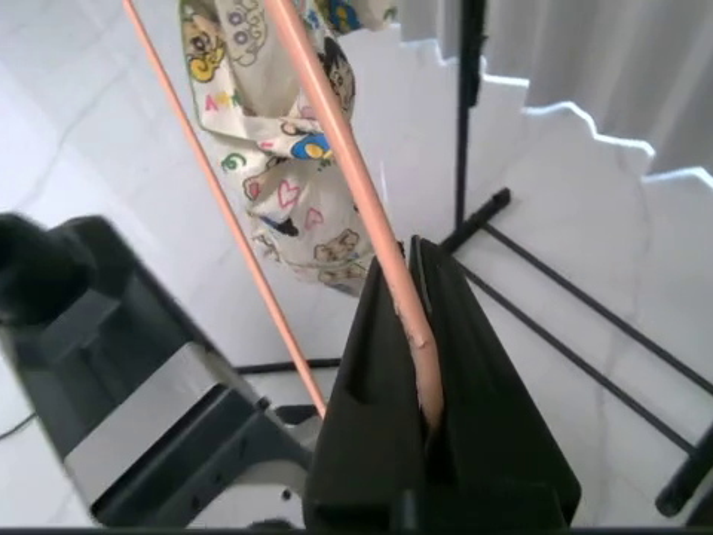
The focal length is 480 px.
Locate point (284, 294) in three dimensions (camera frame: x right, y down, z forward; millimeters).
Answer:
(-191, 73, 1280)

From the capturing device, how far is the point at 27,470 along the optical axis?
1.146 metres

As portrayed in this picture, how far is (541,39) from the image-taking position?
1342 mm

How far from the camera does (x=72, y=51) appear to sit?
2.024 metres

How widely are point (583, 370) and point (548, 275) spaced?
0.823 ft

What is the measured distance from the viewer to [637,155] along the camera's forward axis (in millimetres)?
1339

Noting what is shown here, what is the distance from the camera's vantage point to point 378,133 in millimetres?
1544

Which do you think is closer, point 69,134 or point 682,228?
point 682,228

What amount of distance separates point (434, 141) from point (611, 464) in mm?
994

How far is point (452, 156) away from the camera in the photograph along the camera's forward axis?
1.440 meters

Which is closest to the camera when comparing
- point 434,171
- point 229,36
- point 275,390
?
point 229,36

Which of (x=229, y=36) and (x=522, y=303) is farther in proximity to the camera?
(x=522, y=303)

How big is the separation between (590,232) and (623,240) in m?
0.082

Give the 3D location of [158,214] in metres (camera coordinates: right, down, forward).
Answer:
(-0.615, -0.164, 1.498)

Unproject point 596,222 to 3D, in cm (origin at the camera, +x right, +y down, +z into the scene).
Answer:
(64.2, -12.1, 126.0)

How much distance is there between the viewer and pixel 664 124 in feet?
4.093

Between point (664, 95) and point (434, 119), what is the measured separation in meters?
0.637

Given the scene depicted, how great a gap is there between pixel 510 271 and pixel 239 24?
0.989m

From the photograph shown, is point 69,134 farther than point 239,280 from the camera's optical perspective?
Yes

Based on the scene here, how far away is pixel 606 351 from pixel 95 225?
1.061 metres

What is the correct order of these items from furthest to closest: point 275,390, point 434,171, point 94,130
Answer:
point 94,130, point 434,171, point 275,390

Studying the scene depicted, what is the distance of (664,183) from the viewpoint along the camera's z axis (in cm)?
128.1

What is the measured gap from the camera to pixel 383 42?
175.2cm
